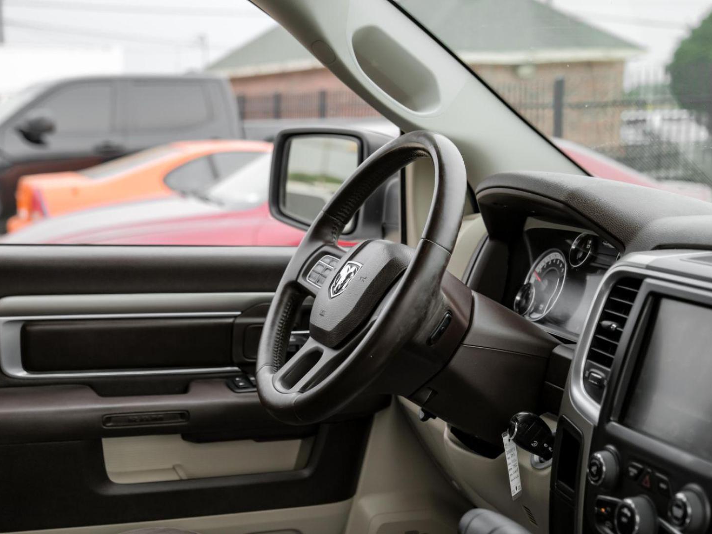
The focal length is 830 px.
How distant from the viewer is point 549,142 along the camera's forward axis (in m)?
1.77

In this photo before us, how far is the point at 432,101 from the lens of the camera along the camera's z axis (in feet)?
5.79

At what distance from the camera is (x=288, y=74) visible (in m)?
14.0

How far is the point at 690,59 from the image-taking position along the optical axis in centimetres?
215

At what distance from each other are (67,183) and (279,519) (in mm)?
4152

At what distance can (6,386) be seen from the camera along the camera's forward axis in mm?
1895

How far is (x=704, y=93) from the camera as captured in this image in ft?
6.67

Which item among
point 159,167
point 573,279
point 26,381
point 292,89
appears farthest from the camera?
point 292,89

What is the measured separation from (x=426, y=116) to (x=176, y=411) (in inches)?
34.4

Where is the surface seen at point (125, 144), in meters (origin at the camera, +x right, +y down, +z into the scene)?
(-1.89, -1.00, 6.79)

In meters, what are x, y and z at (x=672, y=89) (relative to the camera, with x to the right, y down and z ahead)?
(0.80, -0.45, 2.12)

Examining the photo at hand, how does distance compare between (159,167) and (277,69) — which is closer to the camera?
(159,167)

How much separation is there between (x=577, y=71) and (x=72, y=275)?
1486 millimetres

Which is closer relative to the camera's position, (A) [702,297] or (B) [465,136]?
(A) [702,297]

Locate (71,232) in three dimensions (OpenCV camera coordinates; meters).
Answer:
(-1.13, -0.14, 3.28)

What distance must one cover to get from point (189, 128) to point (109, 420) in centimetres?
500

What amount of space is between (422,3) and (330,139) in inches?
17.7

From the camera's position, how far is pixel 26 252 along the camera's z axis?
192 centimetres

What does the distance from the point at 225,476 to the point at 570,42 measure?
1505 mm

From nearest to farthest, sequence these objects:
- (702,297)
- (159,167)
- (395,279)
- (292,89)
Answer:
(702,297) < (395,279) < (159,167) < (292,89)

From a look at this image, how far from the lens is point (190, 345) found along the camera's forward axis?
2.02 meters

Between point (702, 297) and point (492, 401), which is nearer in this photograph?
point (702, 297)

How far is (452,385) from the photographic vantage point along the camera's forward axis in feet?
4.45
